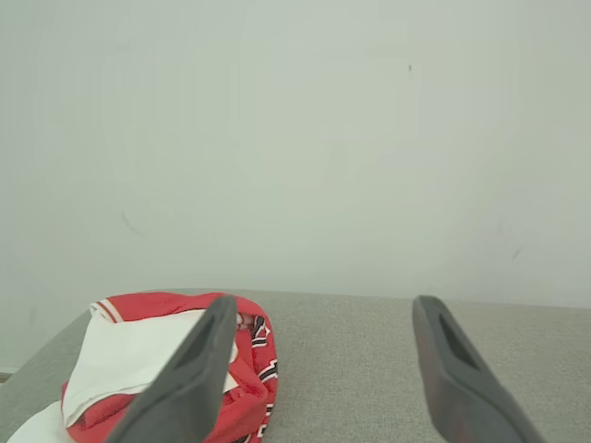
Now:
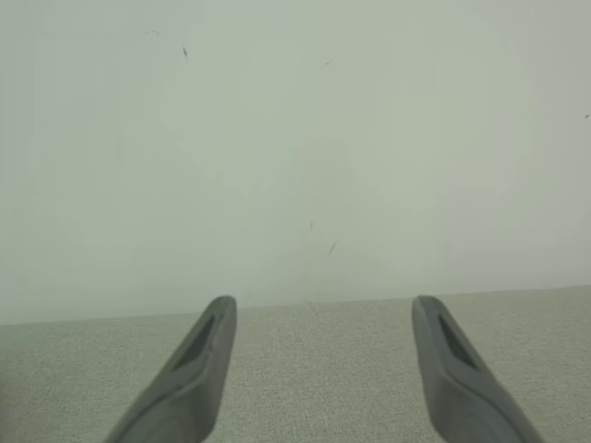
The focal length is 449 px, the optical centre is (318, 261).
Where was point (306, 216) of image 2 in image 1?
[502, 219]
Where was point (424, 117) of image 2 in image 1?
out of view
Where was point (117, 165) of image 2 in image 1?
[338, 161]
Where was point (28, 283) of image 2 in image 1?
[253, 256]
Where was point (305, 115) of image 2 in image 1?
[516, 120]
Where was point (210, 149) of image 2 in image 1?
[421, 151]
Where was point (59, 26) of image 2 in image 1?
[309, 42]
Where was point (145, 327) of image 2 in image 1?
[362, 303]
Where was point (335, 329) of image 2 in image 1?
[541, 330]
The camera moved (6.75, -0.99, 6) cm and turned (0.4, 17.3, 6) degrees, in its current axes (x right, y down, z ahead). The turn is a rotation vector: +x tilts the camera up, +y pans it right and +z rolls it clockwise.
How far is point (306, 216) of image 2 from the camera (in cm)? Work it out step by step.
In image 1: (502, 219)
Lens distortion: small
Without the rotation = (502, 219) rotated by (-0.4, -17.3, -6) degrees = (353, 214)
Shift in x = 353 - 306 = 47 px
Pixels from centre = 353 - 318 = 35 px
Depth = (focal length * move right - pixels from centre * move ahead) / shift = (449 * 6.75 - 35 * 6) / 47 = (3030.75 - 210) / 47 = 2820.75 / 47 = 60.0 cm
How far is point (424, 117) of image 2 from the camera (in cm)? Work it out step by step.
In image 1: out of view, so can't triangulate
Depth by eye ~ 59.2 cm
